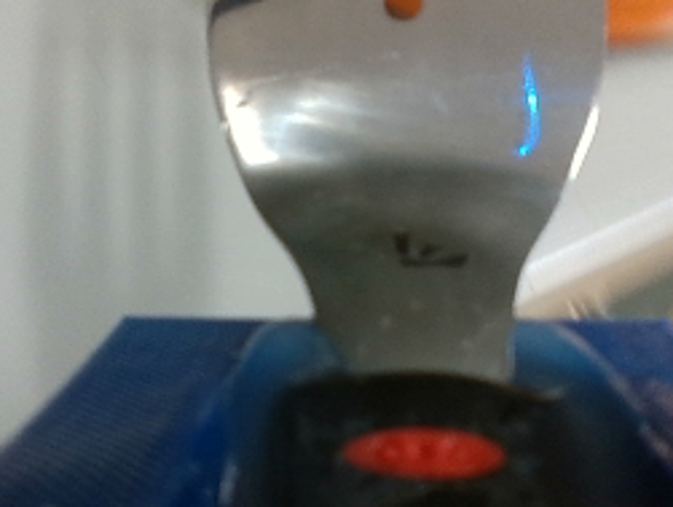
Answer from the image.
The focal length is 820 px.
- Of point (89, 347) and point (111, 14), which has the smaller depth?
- point (89, 347)
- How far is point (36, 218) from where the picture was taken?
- 178 mm
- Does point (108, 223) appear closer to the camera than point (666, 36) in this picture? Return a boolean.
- true
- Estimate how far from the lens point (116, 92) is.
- 196 mm
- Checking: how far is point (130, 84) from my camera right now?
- 198 mm
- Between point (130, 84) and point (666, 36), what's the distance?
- 144 mm
